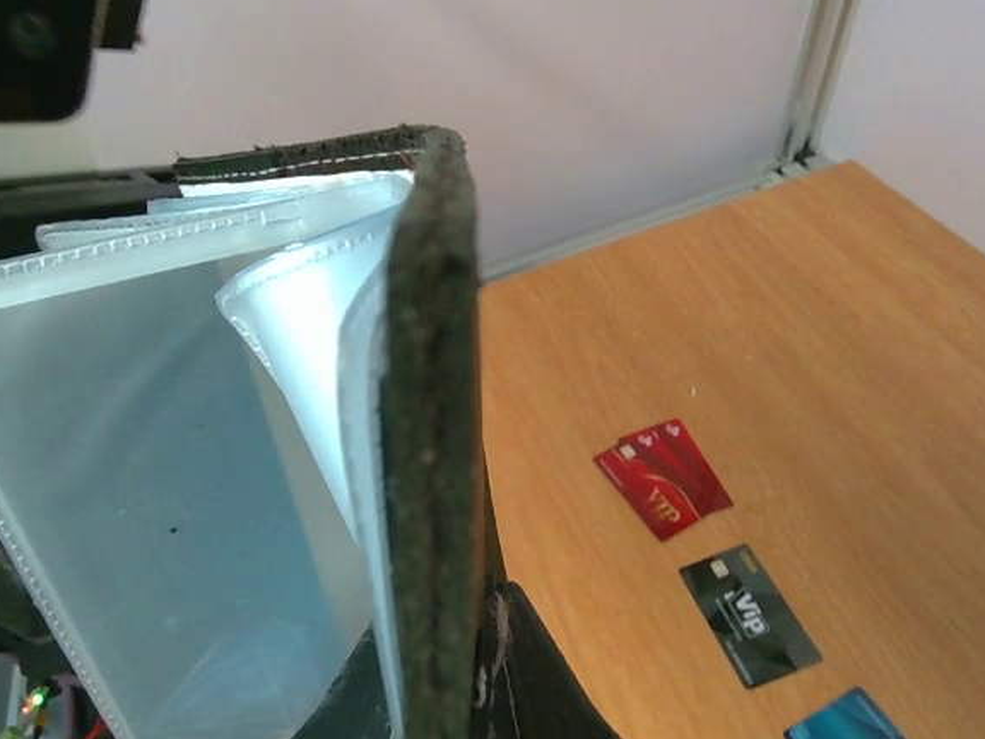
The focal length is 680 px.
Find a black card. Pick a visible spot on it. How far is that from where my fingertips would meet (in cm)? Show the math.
Where the fingertips would meet: at (454, 616), depth: about 9.5 cm
Black card: at (765, 640), depth: about 42.7 cm
Ahead = object depth - fingertip depth = 42.7 - 9.5 = 33.2 cm
Right of the fingertips: about 20.1 cm
Down from the fingertips: about 13.4 cm
Straight-line distance = sqrt(ahead^2 + right^2 + down^2) = sqrt(33.2^2 + 20.1^2 + 13.4^2) = 41.1 cm
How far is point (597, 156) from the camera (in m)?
0.69
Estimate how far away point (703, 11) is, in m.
0.61
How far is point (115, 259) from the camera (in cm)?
8.1
